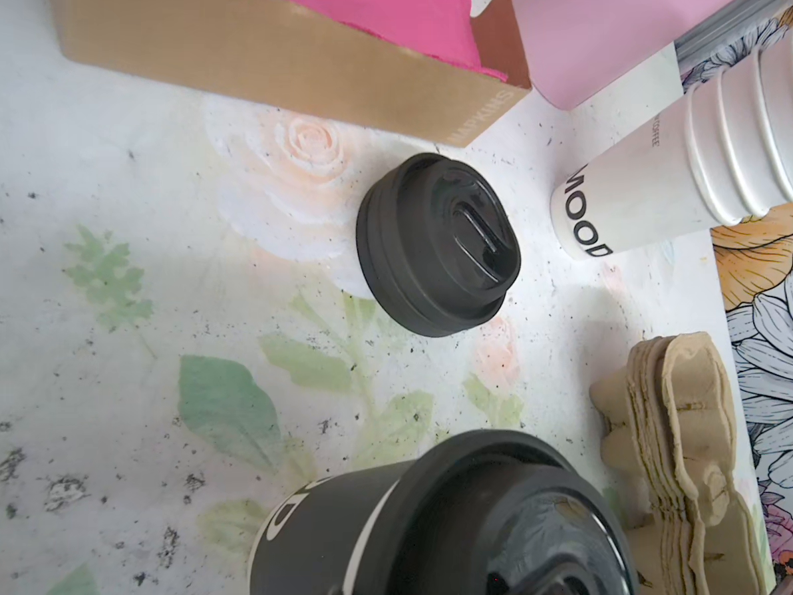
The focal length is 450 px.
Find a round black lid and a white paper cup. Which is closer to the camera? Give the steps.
Round black lid: at (440, 257), depth: about 20.9 cm
White paper cup: at (790, 82), depth: about 23.0 cm
Depths: 20.9 < 23.0
Closer to the camera: round black lid
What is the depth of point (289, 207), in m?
0.208
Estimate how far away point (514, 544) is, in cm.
9.4
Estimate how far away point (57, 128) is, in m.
0.156
